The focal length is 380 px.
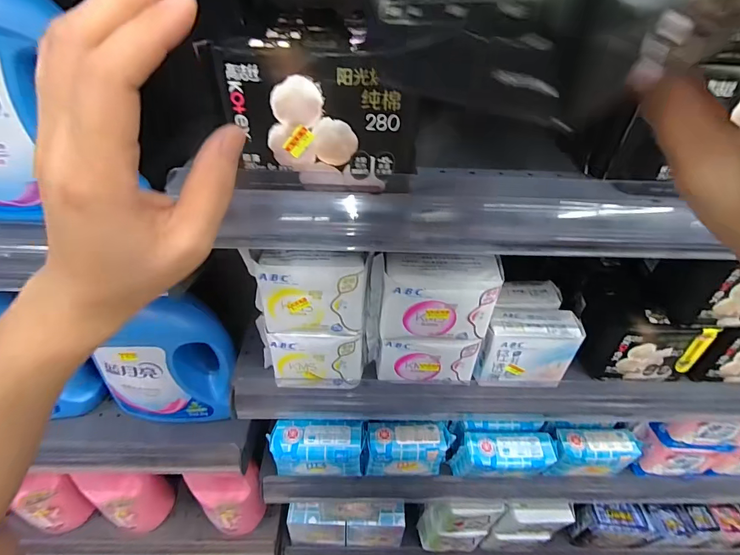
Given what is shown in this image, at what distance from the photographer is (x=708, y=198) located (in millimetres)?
135

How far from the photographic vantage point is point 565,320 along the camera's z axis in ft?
1.327

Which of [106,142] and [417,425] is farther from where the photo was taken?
[417,425]

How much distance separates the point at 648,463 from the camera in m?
0.563

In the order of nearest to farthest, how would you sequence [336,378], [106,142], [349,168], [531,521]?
[106,142]
[349,168]
[336,378]
[531,521]

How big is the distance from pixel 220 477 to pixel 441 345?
51.9cm

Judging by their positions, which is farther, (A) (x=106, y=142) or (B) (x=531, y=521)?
(B) (x=531, y=521)

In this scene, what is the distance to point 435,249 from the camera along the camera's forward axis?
35.5 cm

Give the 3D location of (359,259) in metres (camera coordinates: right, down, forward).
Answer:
(-0.009, -0.016, 0.334)

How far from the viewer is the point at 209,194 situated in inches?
6.58

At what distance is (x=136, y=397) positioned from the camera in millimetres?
494

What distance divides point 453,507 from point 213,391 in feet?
1.488

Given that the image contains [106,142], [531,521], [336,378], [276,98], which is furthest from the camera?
[531,521]

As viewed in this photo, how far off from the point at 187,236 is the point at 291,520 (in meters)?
0.716

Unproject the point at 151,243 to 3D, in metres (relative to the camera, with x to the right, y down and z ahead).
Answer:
(-0.093, -0.014, 0.160)

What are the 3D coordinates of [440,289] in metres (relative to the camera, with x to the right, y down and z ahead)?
(0.063, 0.011, 0.332)

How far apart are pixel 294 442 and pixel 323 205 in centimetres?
34.5

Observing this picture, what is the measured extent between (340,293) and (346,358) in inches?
3.51

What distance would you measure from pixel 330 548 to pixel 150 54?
90.2cm

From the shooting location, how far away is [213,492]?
26.33 inches

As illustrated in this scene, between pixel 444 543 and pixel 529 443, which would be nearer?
pixel 529 443

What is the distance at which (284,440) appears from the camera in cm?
52.0

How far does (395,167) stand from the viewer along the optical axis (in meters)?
0.263
